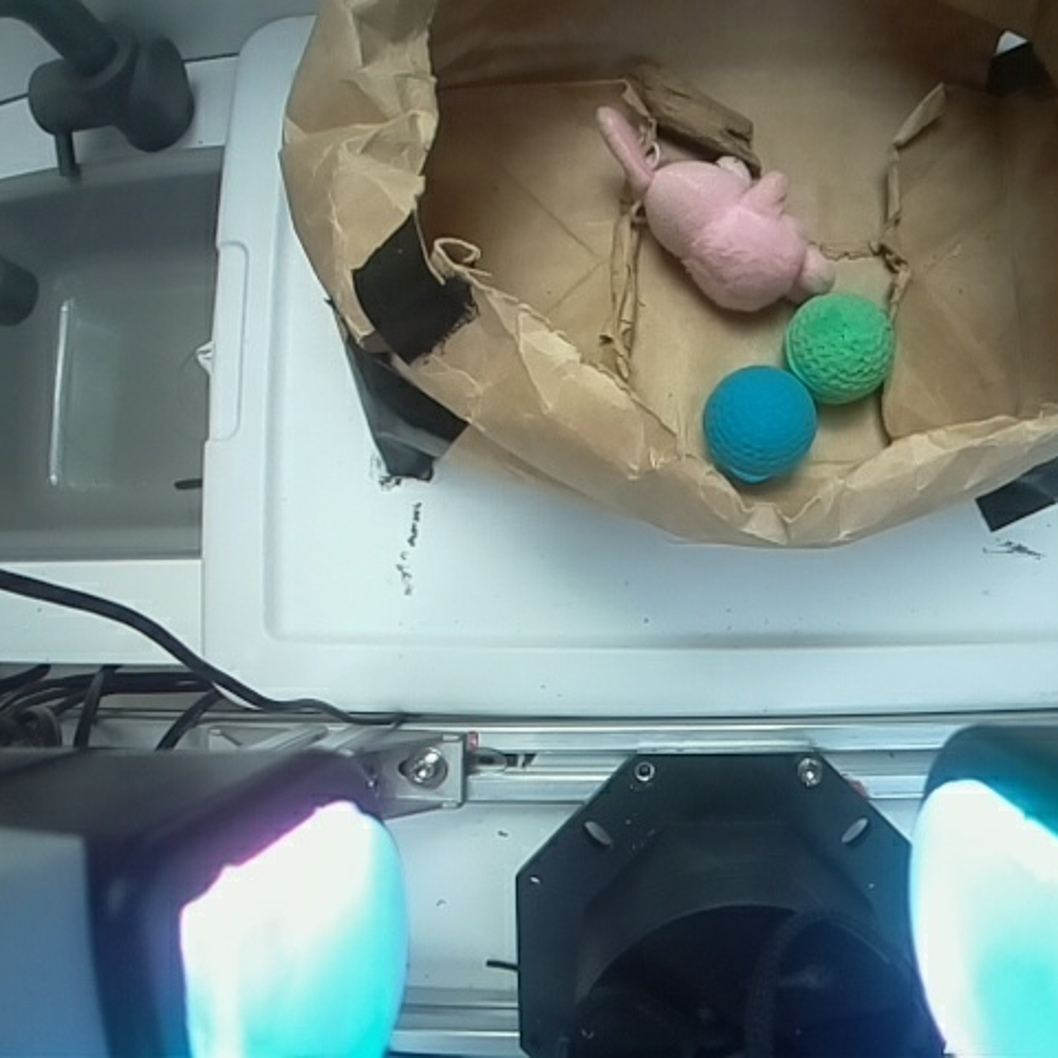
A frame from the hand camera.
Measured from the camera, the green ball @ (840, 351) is 25.2 cm away.
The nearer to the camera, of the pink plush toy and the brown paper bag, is the brown paper bag.
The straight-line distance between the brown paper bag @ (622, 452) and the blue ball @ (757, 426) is 10.0 cm.
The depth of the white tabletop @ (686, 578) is 28.2 cm.
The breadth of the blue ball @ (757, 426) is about 4.0 cm.
